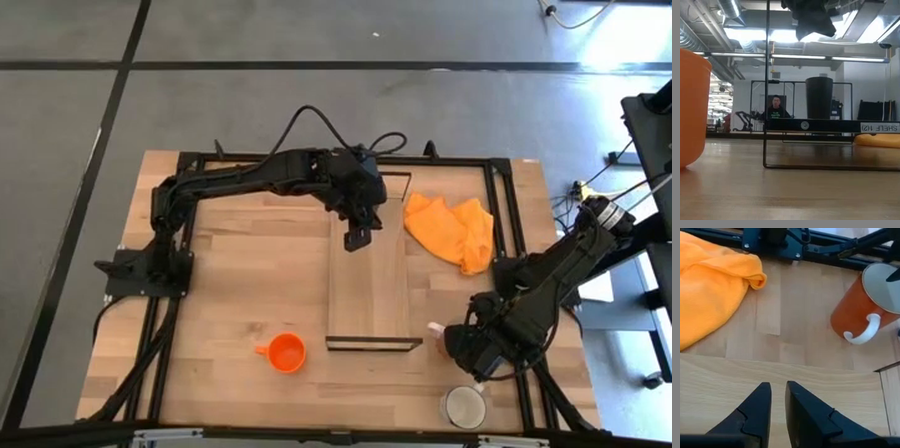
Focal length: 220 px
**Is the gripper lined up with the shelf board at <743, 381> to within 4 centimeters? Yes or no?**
No

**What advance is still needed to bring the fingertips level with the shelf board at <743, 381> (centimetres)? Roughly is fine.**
19 centimeters

